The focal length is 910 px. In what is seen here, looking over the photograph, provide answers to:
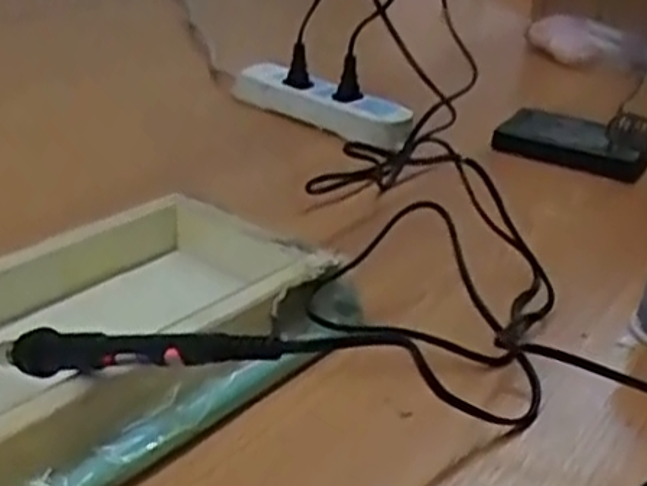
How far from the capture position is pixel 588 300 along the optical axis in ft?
2.564

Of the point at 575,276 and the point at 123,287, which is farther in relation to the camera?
the point at 575,276

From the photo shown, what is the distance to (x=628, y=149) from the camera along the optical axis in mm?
766

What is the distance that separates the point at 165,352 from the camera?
38.6cm

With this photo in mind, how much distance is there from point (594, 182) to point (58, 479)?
0.538 metres

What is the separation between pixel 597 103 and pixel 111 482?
0.807m

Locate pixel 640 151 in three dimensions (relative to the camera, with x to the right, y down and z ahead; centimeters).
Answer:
(26.5, -7.7, 75.6)

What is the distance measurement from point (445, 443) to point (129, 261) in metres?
0.234

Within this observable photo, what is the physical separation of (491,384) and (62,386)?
236 mm

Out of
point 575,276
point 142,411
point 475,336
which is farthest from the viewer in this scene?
point 575,276

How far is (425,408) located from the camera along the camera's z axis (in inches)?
18.43

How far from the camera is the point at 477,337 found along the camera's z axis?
0.536 meters

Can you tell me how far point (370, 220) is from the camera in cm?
69.9

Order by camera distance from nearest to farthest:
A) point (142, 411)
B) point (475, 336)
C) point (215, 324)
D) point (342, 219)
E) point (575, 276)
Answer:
point (142, 411) < point (215, 324) < point (475, 336) < point (342, 219) < point (575, 276)

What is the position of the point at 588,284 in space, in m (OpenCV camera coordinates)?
(0.229, 0.036, 0.781)

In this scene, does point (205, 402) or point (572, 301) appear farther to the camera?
point (572, 301)

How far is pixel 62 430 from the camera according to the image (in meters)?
0.388

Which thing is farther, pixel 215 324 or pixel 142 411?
pixel 215 324

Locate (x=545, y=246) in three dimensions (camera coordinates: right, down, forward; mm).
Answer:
(195, 3, 795)

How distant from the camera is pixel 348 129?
818mm

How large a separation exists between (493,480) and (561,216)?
389mm

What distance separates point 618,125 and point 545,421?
40.1 centimetres

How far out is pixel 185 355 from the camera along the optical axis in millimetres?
379
